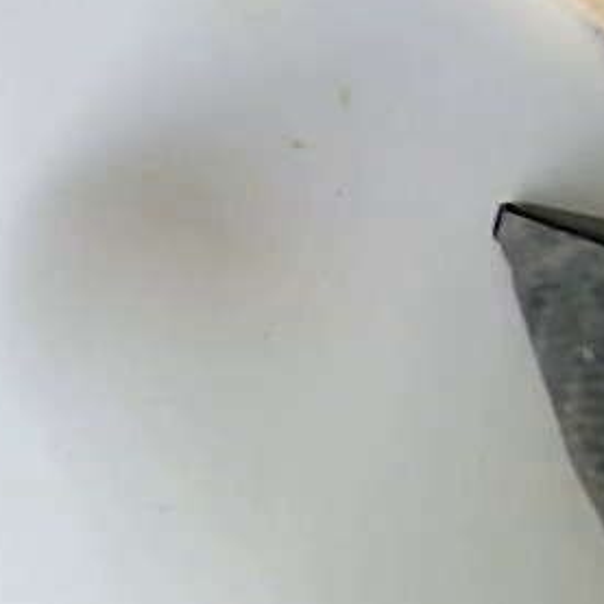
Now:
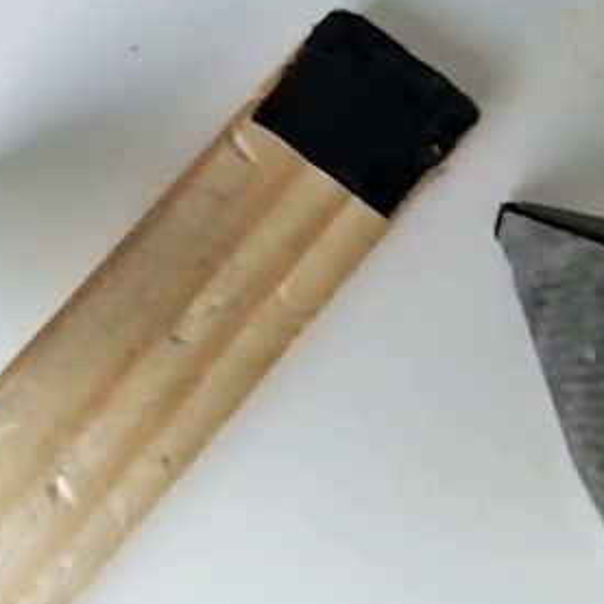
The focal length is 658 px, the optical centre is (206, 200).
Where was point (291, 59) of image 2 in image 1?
moved
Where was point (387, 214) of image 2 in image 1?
moved
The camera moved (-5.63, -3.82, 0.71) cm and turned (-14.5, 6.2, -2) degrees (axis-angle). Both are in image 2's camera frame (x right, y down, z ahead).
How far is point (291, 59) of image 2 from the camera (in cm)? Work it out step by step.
Match in image 1: it moved, so can't triangulate
Depth ≈ 9.9 cm
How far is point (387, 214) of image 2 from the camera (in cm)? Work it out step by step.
Match in image 1: it moved, so can't triangulate
Depth ≈ 9.5 cm
